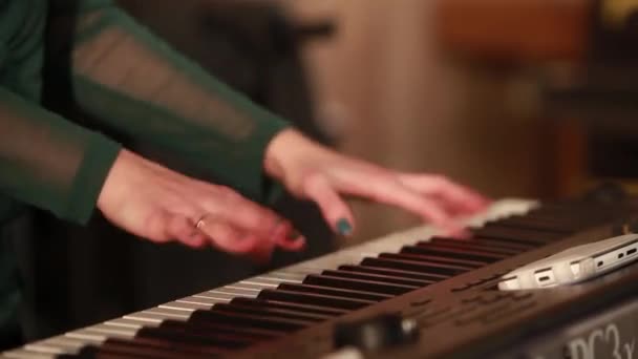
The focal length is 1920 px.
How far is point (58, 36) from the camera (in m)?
1.634
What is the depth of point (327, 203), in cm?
154.1
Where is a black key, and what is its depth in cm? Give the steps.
Location: (248, 320)
Opposite edges: (191, 314), (306, 325)
Apparent size = √((306 - 191)² + (325 - 314)²) = 116 px
Actual size ≈ 8.0 cm
Depth = focal length · actual size / apparent size = 1920 · 8.0 / 116 = 132.4 cm
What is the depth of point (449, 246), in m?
1.554
